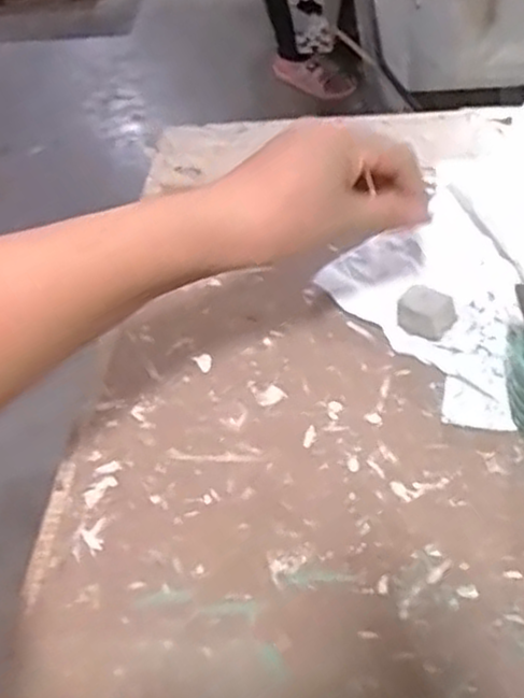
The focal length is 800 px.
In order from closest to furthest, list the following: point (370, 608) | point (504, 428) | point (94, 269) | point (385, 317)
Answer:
point (94, 269), point (370, 608), point (504, 428), point (385, 317)

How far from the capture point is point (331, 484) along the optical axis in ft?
1.466

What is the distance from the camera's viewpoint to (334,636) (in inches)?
15.56

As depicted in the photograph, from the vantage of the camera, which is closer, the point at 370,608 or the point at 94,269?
the point at 94,269

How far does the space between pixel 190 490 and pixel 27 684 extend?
12.5cm

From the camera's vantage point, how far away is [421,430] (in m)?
0.454

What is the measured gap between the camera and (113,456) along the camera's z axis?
19.41 inches

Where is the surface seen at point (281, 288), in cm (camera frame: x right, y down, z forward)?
(1.5, -4.0, 54.1)

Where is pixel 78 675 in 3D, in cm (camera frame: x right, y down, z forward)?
(-9.0, 16.5, 41.4)

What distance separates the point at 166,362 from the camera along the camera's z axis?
52.6 cm

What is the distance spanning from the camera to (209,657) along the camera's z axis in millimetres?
405

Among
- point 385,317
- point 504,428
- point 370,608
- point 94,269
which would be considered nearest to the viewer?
point 94,269

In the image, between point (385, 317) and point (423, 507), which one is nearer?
point (423, 507)

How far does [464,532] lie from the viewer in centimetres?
41.2

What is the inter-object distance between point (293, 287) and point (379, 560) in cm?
20.1

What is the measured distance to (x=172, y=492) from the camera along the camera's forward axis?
0.469 metres

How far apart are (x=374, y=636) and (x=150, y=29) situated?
2.477 meters

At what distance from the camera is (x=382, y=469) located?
0.445m

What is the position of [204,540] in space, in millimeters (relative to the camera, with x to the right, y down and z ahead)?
(-29, 105, 445)

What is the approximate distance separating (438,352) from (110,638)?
0.241 metres

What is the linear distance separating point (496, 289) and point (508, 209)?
0.054 metres

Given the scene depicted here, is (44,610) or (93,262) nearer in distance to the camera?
(93,262)

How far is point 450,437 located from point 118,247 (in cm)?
21.2
